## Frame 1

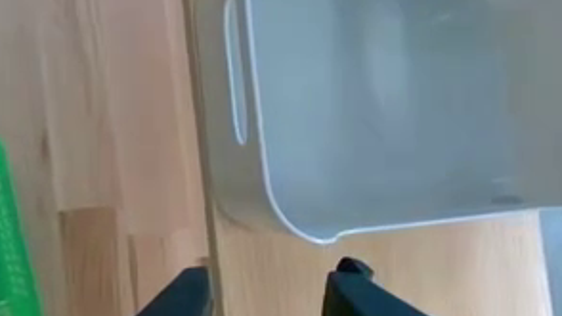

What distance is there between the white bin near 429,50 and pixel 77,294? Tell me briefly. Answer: approx 26.7 cm
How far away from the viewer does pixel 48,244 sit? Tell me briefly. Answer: The camera is 39.8 cm from pixel 48,244.
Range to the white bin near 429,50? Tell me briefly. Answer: Close to 35.5 cm.
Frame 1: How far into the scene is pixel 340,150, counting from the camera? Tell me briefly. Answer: Pixel 340,150 sits about 32.7 cm away.
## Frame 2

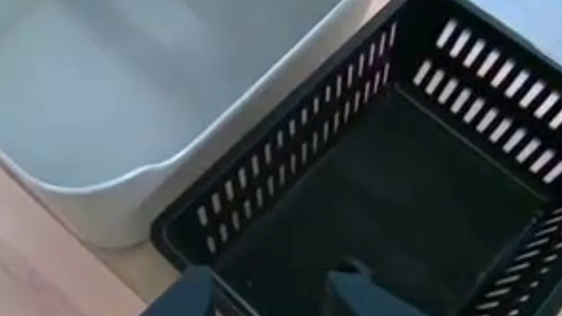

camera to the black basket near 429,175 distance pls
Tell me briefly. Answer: About 27.2 cm from the camera.
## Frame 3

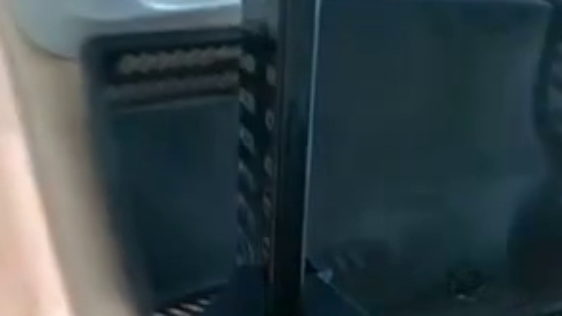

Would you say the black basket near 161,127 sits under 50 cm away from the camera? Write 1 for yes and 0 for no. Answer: 1
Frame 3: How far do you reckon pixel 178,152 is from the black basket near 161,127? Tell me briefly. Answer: That's roughly 1.3 cm.
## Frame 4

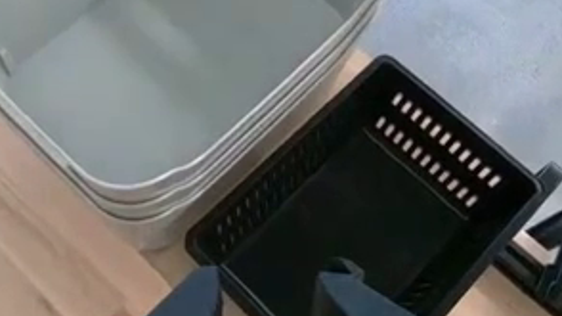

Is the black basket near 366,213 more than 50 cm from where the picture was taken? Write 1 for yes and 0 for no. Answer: 0
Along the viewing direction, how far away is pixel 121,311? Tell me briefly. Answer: 47.9 cm or so.
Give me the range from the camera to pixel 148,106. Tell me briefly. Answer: Around 34.4 cm.
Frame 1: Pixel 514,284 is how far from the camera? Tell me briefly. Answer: Depth: 36.6 cm.
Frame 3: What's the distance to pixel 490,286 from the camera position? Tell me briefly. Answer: About 19.9 cm.
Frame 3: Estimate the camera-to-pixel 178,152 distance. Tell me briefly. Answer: 26.6 cm from the camera.
